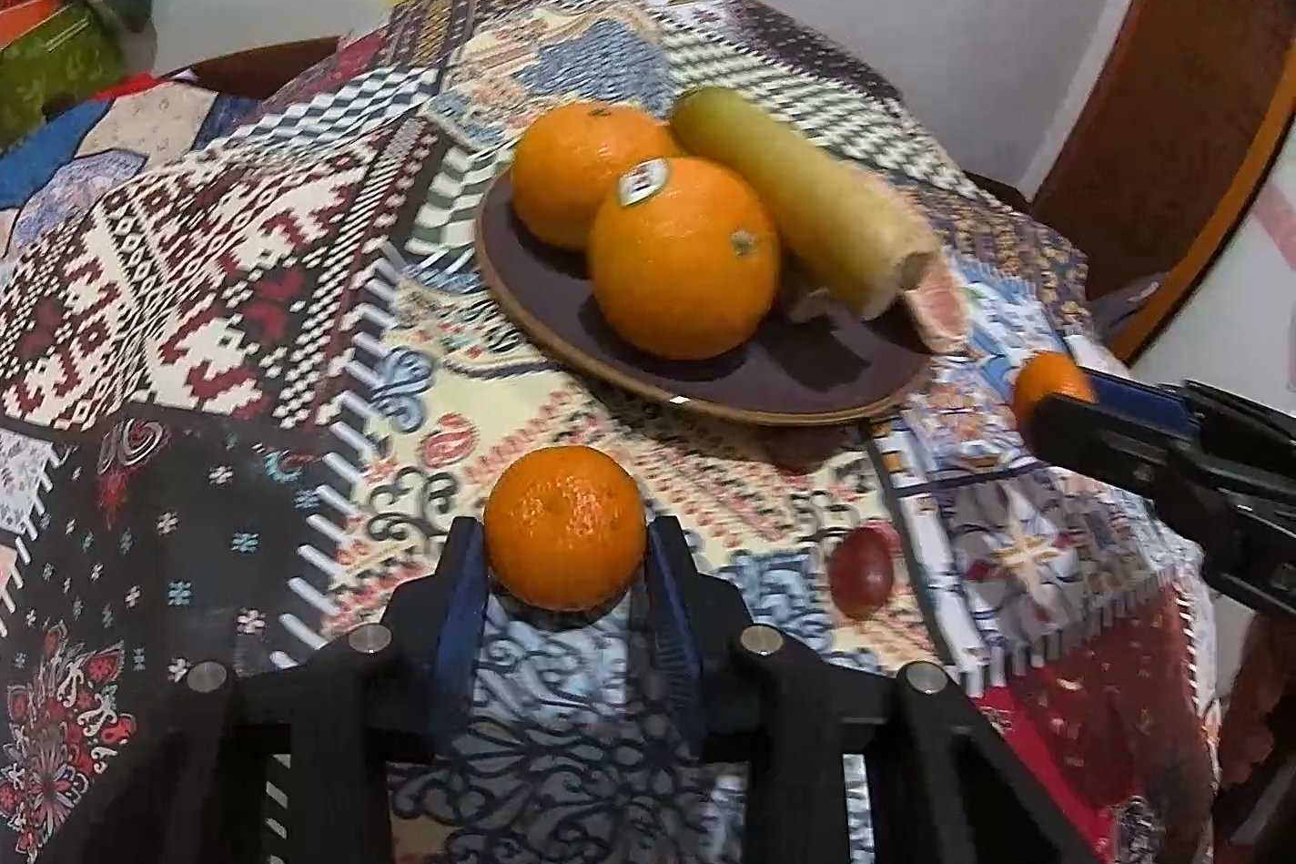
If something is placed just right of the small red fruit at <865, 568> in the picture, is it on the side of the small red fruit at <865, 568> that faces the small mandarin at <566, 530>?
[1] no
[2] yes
[1]
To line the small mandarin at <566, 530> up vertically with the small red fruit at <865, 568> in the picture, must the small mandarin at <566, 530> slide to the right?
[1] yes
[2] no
[1]
